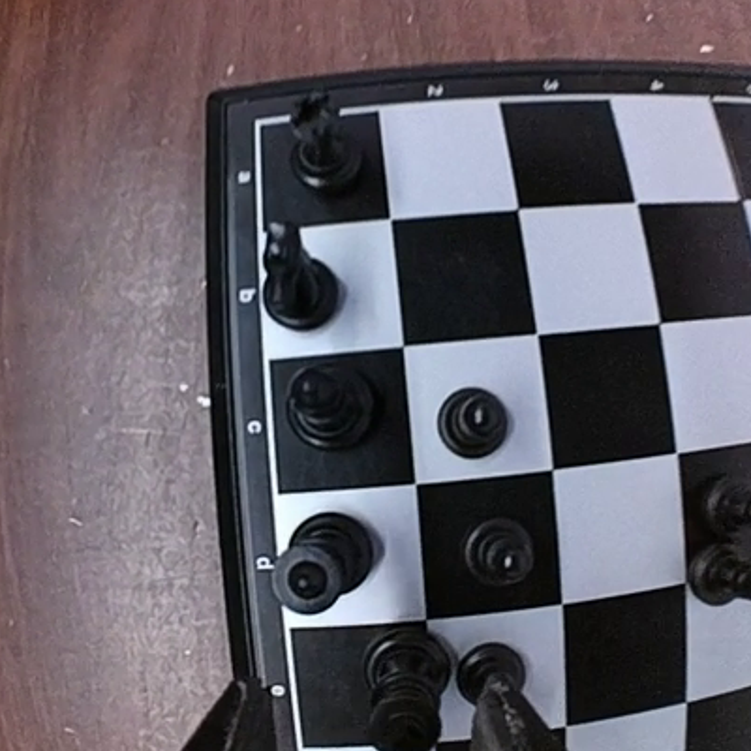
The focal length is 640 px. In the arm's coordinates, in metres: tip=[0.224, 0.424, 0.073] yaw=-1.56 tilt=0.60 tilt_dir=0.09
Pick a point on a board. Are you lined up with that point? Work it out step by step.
Board: at (674, 260)
Where the gripper would land, going straight down: (380, 644)
Offset right in the image ≈ 0.076 m
Offset up in the image ≈ 0.088 m
Image right, in the arm's axes = (cos(yaw), sin(yaw)) = (cos(-1.56), sin(-1.56)) = (0.011, -1.000)
Image up, in the arm's axes = (-sin(yaw), cos(yaw)) = (1.000, 0.011)
Move = offset right · image right + offset up · image up = 0.076 · (0.011, -1.000) + 0.088 · (1.000, 0.011) = (0.089, -0.075) m
New position = tip + move = (0.224, 0.424) + (0.089, -0.075) = (0.313, 0.349) m
Length of the move = √(0.089² + (-0.075)²) = 0.116 m
Lined up (within 0.02 m)? 0.116 ≥ 0.02, so no
